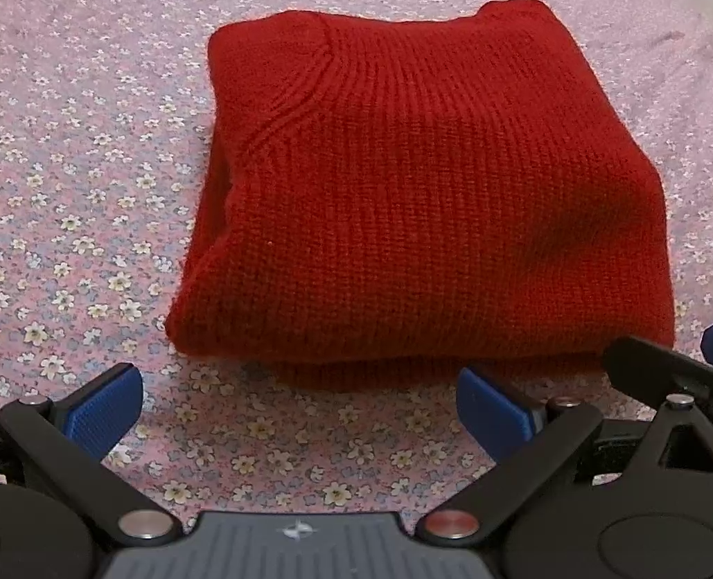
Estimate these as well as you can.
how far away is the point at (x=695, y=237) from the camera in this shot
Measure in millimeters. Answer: 305 mm
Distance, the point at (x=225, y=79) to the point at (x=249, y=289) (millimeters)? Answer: 110 mm
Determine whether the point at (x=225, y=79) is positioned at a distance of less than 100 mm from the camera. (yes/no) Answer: no
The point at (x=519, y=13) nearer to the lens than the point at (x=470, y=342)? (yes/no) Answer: no
